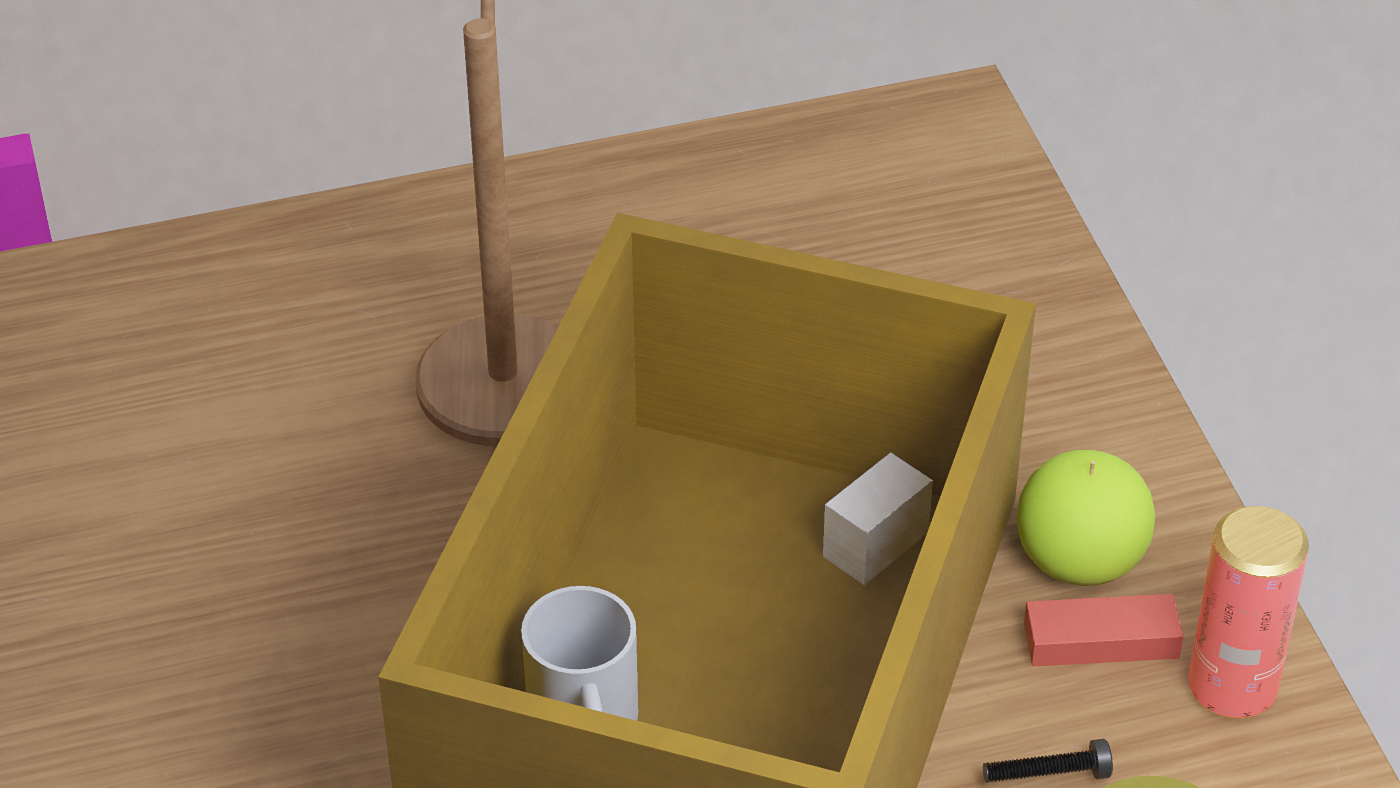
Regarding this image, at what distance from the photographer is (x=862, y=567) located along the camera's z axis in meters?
1.817

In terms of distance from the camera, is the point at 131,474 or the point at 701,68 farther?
the point at 701,68

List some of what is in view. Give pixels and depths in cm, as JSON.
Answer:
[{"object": "block", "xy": [877, 518], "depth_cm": 180.0}, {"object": "bolt", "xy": [1054, 764], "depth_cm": 171.5}]

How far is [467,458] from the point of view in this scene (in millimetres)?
1906

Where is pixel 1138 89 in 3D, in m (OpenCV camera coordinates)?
(0.494, -0.343, 3.382)

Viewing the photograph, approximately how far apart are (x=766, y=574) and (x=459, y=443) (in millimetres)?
225

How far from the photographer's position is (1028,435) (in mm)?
1919

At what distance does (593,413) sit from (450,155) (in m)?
1.533

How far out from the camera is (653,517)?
186.6 centimetres

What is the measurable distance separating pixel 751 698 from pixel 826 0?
1.850 m

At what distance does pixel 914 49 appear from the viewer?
343.3cm

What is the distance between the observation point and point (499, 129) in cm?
179.0

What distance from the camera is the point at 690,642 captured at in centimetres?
179.5

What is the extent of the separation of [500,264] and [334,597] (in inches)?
9.05

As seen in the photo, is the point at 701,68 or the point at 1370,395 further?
the point at 701,68

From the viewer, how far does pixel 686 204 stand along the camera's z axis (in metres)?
2.076

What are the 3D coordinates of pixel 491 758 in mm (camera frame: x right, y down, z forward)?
(-110, 192, 1581)

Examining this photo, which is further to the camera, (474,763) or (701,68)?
(701,68)
